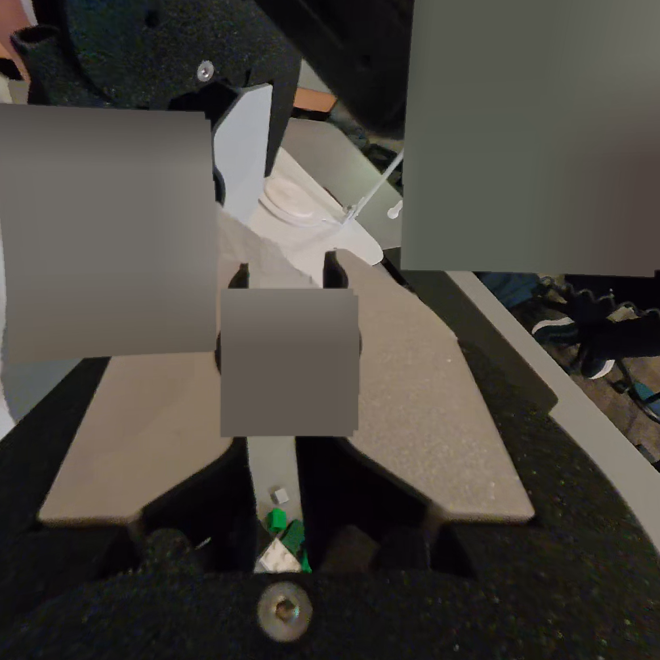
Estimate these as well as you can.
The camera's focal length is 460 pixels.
From where this photo was taken, how far away is pixel (191,456)? Answer: Approximately 7.1 cm.
which one is more distant pixel (359,133) or pixel (175,40) Answer: Pixel (359,133).
How far from the camera would you say pixel (537,305) is? Answer: Approximately 250.8 cm.
Depth to pixel (300,205), please. Answer: Approximately 50.1 cm.
In terms of distance to the camera, which is greater: pixel (105,83) or pixel (358,8)? Answer: Pixel (105,83).
